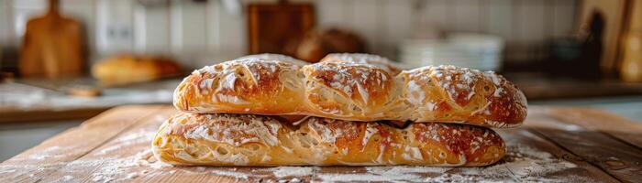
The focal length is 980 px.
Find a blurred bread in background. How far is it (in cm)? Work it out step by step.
Location: (134, 69)
Edge pixels: (92, 71), (180, 66)
Apparent size = sqrt((180 - 92)**2 + (71 - 66)**2) = 88 px
Physical size ~ 23.4 cm
Depth = focal length * physical size / apparent size = 980 * 23.4 / 88 = 260.6 cm
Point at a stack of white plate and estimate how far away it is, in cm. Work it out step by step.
Location: (455, 51)
Edge pixels: (401, 52), (501, 50)
Apparent size = sqrt((501 - 401)**2 + (52 - 50)**2) = 100 px
Physical size ~ 26.9 cm
Depth = focal length * physical size / apparent size = 980 * 26.9 / 100 = 263.6 cm
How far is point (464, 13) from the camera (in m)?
2.963
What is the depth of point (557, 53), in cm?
284.4
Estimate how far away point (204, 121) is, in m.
1.497
